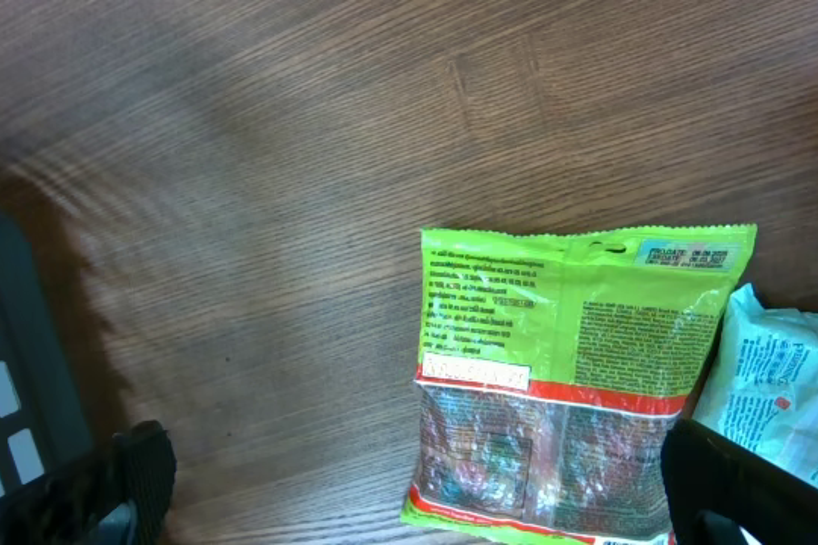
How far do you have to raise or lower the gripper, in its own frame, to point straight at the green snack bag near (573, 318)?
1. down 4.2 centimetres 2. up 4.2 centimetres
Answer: 1
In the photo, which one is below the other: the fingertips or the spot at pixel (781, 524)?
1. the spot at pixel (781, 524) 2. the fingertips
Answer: 1
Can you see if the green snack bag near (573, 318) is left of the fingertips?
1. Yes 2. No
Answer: 2
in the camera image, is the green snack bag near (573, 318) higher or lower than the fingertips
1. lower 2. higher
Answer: 2
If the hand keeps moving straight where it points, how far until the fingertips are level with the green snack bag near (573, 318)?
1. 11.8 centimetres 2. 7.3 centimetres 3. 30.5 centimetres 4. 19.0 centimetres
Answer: 1
